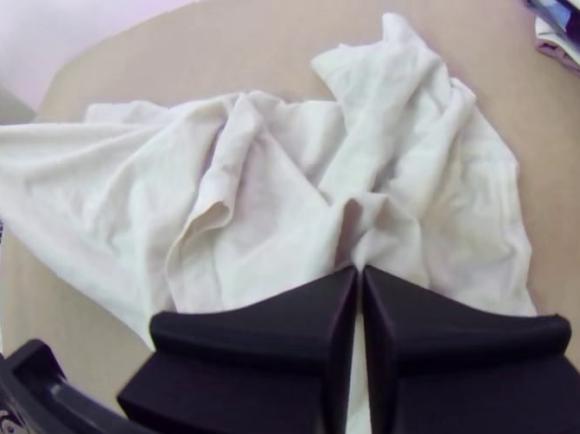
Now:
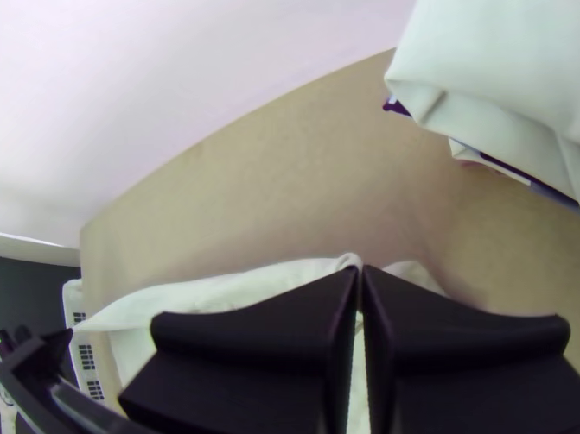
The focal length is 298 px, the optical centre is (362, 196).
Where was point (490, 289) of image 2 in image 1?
[560, 134]
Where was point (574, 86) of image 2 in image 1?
out of view
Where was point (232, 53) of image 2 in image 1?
out of view
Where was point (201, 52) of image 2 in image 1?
out of view
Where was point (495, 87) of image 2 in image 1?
out of view
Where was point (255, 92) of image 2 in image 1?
out of view
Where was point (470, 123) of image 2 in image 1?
out of view
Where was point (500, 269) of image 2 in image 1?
[567, 122]
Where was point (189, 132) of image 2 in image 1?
out of view
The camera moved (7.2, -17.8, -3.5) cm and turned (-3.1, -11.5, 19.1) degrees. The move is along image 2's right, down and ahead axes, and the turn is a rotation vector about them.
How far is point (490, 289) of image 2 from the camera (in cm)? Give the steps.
In image 1: (560, 134)
Lens distortion: too large to triangulate
Depth by eye: about 18.9 cm
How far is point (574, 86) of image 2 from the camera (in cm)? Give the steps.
In image 1: out of view, so can't triangulate
Depth by eye: about 7.9 cm
